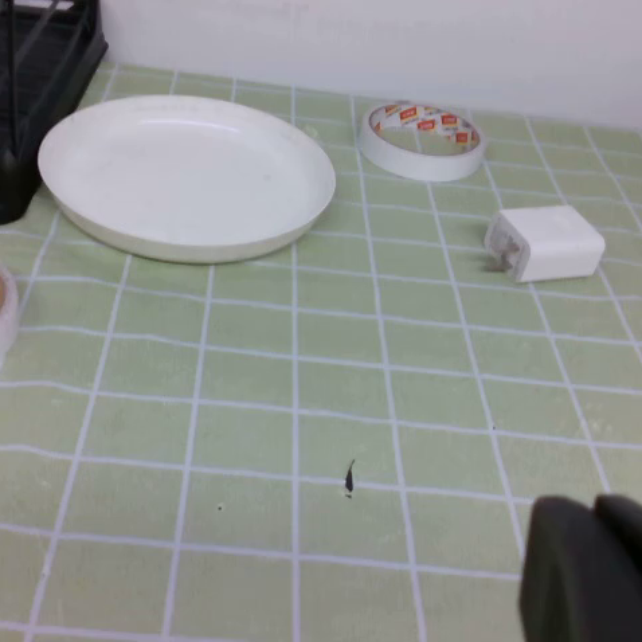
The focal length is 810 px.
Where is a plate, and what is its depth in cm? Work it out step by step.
Pixel: (190, 179)
Endpoints: (39, 164), (332, 194)
Size in pixels = sqrt((332 - 39)**2 + (194 - 164)**2) = 295 px
Physical size ~ 18.4 cm
Distance = focal length * physical size / size in pixels = 810 * 18.4 / 295 = 50.5 cm
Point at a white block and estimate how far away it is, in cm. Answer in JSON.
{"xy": [539, 245], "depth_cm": 47.9}
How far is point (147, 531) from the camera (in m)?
0.330
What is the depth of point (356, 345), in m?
0.432
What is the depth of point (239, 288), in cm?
45.7
